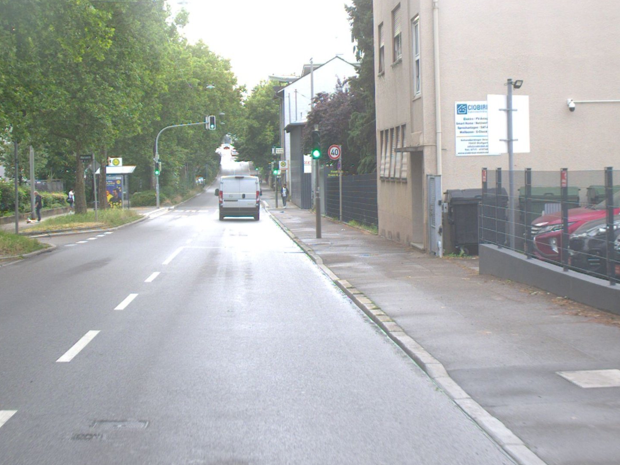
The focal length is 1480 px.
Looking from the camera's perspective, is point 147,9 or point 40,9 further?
point 147,9

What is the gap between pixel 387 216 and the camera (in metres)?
47.1

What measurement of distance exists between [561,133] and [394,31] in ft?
37.3

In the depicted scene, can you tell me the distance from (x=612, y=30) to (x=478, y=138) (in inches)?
149

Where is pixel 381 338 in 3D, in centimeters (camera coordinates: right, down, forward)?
(77, 114, 1612)

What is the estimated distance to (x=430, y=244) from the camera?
35.2m

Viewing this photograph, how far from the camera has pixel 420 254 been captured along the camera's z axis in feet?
111

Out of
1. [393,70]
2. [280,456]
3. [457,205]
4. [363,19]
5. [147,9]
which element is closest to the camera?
[280,456]

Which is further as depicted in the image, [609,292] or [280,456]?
[609,292]

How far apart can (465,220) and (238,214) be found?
138 ft

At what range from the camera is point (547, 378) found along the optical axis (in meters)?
12.0

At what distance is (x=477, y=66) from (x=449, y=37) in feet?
2.95

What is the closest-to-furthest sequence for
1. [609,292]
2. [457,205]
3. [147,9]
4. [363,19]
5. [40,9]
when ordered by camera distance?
[609,292], [457,205], [40,9], [363,19], [147,9]

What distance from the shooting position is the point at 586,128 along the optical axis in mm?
33259

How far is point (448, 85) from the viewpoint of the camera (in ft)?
108

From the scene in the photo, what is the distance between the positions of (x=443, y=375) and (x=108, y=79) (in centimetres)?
4860

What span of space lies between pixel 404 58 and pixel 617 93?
8.03 meters

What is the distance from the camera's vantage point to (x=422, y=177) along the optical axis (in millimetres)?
36500

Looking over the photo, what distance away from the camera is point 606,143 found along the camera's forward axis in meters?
33.3

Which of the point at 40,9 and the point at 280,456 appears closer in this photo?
the point at 280,456

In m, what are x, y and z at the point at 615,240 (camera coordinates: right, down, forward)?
(3.51, 0.09, 17.14)

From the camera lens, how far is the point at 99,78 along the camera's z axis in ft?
194

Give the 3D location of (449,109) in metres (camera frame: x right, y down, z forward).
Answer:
(3.08, -2.72, 33.06)
